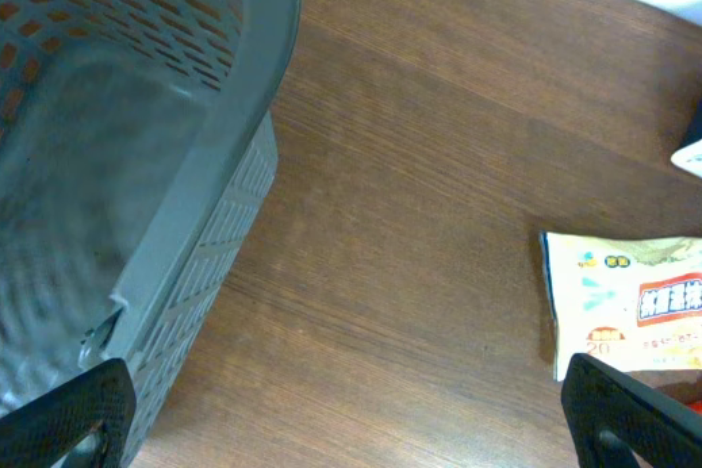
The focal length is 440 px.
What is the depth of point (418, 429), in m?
0.415
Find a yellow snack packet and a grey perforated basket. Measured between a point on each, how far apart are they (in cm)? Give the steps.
Yellow snack packet: pixel (667, 305), depth ≈ 38.8 cm
Grey perforated basket: pixel (99, 81), depth ≈ 40.3 cm
Difference in the image plane ≈ 55.4 cm
Depth difference = 40.3 − 38.8 = 1.5 cm
Distance = √(difference in the image plane² + depth difference²) = √(55.4² + 1.5²) = 55.4 cm
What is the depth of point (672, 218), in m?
0.423
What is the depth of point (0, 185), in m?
0.393
